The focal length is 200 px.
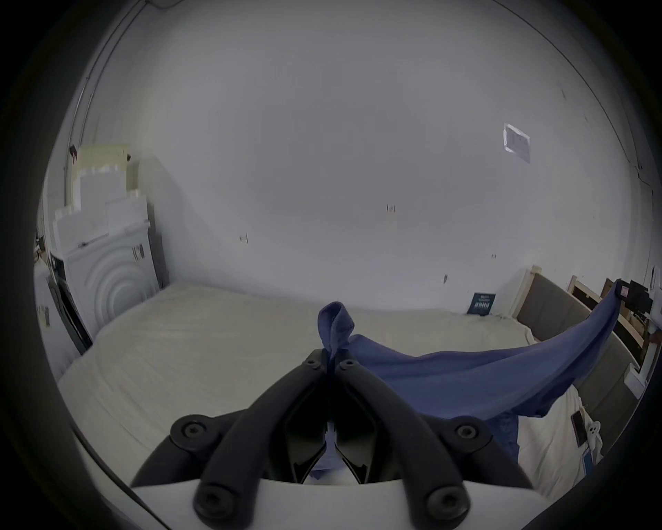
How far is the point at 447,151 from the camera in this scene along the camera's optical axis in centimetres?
64.2

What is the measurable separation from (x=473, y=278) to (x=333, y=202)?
2.587ft

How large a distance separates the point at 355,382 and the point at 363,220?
760 mm

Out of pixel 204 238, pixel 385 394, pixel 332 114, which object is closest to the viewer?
pixel 385 394

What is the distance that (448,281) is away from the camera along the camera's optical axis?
0.85m

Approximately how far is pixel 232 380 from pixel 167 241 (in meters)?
0.97

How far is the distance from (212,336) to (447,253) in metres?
1.02

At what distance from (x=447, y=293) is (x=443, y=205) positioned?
438mm

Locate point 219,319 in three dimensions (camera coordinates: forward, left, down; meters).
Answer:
(0.666, 0.437, 0.210)

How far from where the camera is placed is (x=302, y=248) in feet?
2.79

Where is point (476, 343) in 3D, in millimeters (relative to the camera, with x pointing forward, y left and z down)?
(641, -617, 331)

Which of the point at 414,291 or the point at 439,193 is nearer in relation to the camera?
the point at 439,193

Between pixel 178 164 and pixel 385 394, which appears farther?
pixel 178 164

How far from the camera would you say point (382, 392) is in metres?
0.07

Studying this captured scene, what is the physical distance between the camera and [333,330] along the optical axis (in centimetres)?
12.1

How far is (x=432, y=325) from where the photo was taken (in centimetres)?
77.1

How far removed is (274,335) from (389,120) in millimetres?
939

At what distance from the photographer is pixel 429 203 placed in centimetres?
73.4

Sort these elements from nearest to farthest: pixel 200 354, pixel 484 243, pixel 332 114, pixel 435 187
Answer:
pixel 200 354
pixel 332 114
pixel 435 187
pixel 484 243

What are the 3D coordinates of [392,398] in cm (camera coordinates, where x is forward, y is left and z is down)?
(6.2, -2.3, 5.1)

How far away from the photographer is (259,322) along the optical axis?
0.69m

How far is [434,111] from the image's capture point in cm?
58.1

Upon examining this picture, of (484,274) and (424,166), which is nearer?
(424,166)
